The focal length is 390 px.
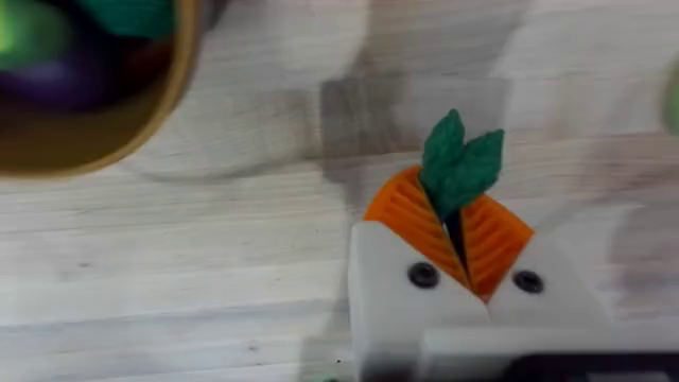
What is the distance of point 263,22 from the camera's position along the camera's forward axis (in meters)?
0.196

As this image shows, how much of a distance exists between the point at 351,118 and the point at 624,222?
21.0cm

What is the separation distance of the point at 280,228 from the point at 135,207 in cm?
9.5

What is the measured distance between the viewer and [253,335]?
31.9 centimetres

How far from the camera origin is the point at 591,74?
0.216m

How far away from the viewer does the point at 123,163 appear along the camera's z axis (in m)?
0.237

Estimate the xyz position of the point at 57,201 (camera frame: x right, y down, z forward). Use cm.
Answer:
(-17.9, 0.4, 24.8)

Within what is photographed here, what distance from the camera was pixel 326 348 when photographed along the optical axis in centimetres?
33.1

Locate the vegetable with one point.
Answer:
(459, 169)

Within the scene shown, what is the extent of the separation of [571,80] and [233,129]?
19.5cm

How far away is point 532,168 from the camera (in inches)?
9.76

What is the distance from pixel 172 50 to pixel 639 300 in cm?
38.5

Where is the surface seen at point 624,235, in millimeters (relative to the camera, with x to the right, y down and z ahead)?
(208, 29, 279)

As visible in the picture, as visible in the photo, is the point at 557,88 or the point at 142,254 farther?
the point at 142,254

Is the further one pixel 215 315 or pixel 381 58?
pixel 215 315

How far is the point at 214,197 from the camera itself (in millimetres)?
251

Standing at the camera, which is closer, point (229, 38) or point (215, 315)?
point (229, 38)

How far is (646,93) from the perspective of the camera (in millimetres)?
223
